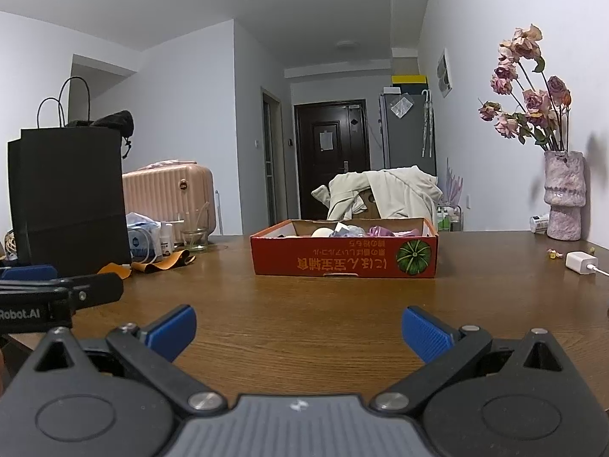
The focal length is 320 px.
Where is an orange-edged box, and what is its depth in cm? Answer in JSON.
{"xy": [276, 253], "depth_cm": 55.6}
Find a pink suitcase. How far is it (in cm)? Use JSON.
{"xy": [170, 189], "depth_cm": 85.6}
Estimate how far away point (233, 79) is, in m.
2.905
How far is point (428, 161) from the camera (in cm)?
304.0
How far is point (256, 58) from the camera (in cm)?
344.2
